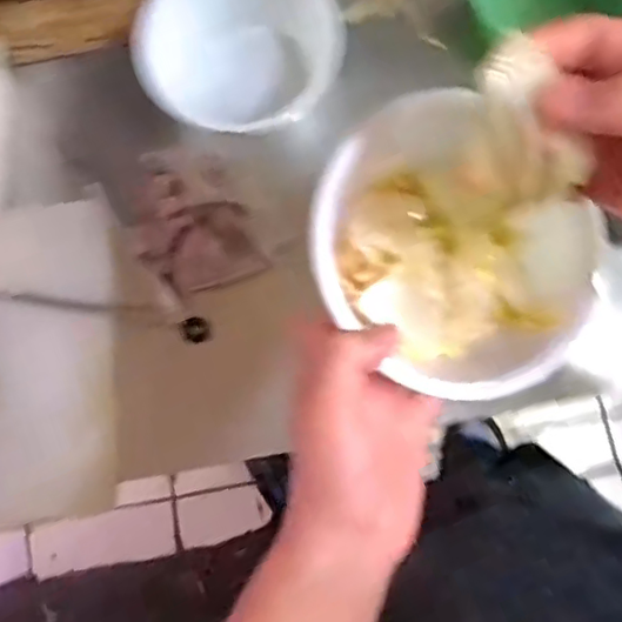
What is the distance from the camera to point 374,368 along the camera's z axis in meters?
0.364

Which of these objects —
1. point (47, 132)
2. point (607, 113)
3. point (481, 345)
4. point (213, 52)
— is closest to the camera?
point (607, 113)

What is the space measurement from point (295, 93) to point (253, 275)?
0.559 ft

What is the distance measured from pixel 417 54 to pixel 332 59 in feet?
0.345

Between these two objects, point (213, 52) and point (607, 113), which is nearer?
point (607, 113)

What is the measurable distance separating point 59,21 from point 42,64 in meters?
0.077

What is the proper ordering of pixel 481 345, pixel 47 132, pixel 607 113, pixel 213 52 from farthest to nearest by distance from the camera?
pixel 47 132 → pixel 213 52 → pixel 481 345 → pixel 607 113

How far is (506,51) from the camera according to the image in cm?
27.5

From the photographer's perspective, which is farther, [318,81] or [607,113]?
[318,81]

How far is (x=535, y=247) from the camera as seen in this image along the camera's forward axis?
1.393 ft

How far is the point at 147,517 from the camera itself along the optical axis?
1543mm

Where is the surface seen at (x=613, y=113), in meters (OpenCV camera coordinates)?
(0.120, -0.079, 0.267)

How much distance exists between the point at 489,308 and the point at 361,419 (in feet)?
0.388

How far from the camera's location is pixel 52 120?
0.728m

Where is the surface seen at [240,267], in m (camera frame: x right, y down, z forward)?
(-0.062, -0.041, 0.624)

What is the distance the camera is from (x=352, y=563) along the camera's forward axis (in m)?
0.345

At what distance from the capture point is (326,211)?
36.4 centimetres

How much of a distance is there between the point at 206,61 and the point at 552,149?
384 millimetres

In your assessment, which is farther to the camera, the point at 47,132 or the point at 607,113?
the point at 47,132

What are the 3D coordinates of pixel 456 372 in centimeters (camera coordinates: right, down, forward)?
(8.8, 3.5, 42.0)

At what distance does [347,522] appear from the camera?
1.132 ft

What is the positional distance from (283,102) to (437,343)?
31.0 cm

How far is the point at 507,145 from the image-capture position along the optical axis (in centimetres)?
29.0
